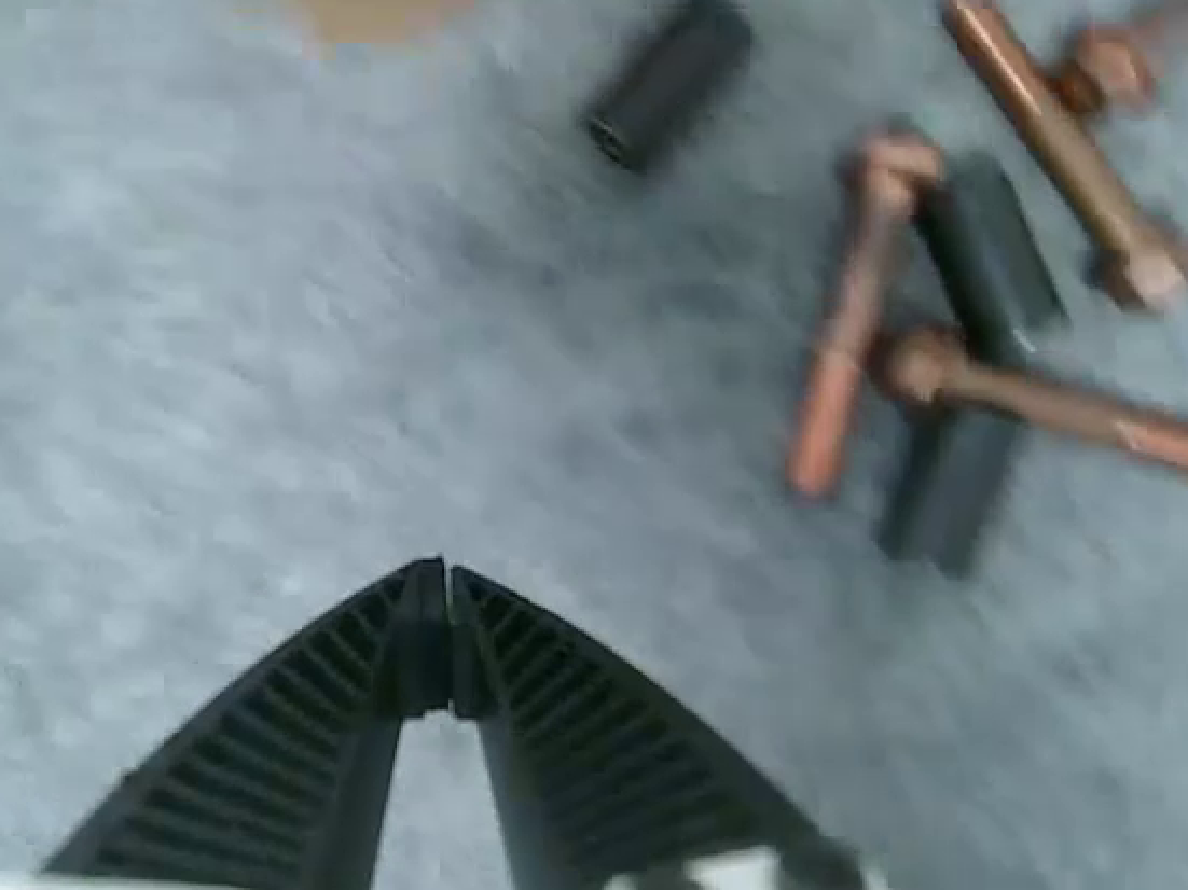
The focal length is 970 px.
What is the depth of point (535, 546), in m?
0.212
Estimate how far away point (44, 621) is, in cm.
22.1
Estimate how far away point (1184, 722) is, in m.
0.203
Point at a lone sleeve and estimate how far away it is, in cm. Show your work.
Location: (673, 76)
Edges: (631, 47), (706, 109)
Span in pixels = √((706 − 631)² + (109 − 47)²) = 97 px
Actual span ≈ 1.9 cm
Distance from the camera = focal length × actual span ÷ span in pixels = 970 × 1.9 ÷ 97 = 19.0 cm
